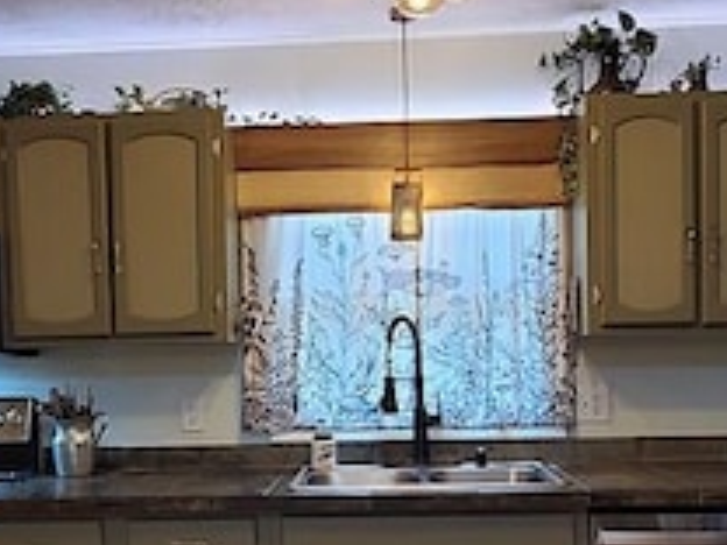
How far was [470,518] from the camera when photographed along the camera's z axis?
286cm

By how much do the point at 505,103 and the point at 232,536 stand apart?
5.65 feet

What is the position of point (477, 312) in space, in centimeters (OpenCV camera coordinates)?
(38, 14, 354)

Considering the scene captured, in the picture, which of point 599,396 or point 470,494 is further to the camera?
point 599,396

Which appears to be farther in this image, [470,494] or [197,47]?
[197,47]

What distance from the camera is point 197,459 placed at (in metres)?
3.54

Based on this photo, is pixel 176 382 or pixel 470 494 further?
pixel 176 382

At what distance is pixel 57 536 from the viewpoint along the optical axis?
2.92 metres

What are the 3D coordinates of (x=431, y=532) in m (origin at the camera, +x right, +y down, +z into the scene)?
(0.19, 0.72, 2.87)

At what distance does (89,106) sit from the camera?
3.69m

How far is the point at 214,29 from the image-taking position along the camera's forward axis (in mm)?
3532

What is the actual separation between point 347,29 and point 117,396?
1.47 meters

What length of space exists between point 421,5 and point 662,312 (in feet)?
4.55

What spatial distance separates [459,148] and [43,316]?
1.44 m

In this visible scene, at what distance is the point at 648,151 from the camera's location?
3.21m

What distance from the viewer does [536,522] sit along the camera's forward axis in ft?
9.38

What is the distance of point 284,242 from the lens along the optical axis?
11.7ft

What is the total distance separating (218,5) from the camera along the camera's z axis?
10.8ft

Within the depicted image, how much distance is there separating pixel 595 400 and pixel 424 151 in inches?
39.6

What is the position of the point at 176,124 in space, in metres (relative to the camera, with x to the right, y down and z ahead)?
(-0.58, -0.45, 3.27)

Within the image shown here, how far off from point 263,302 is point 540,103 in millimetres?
1151
